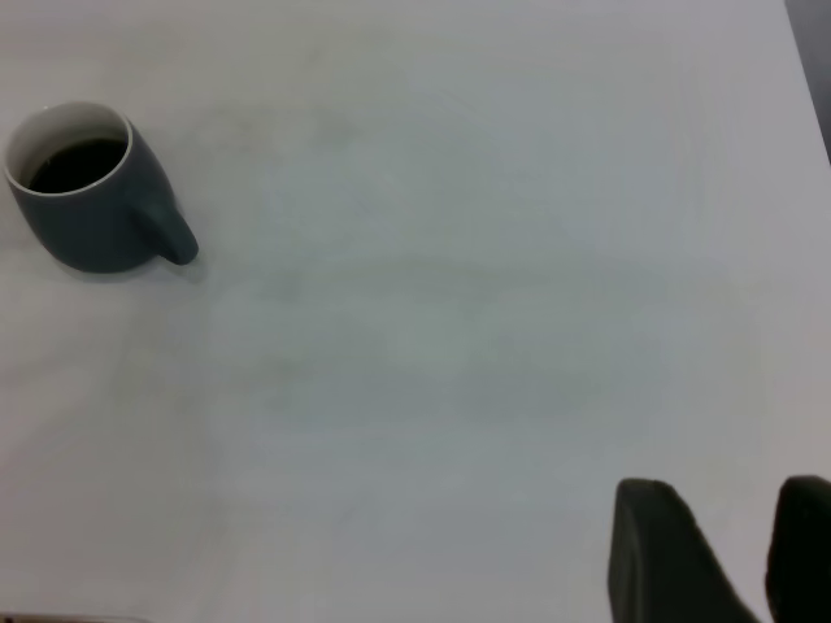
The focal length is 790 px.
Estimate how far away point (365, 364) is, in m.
0.52
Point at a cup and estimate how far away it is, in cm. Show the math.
Location: (90, 195)
Opposite edges: (50, 108), (131, 269)
Apparent size = sqrt((131 - 50)**2 + (269 - 108)**2) = 180 px
Physical size ~ 11.5 cm
Distance from the camera = focal length * physical size / apparent size = 790 * 11.5 / 180 = 50.5 cm
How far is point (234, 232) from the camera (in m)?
0.57
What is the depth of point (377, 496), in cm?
48.0
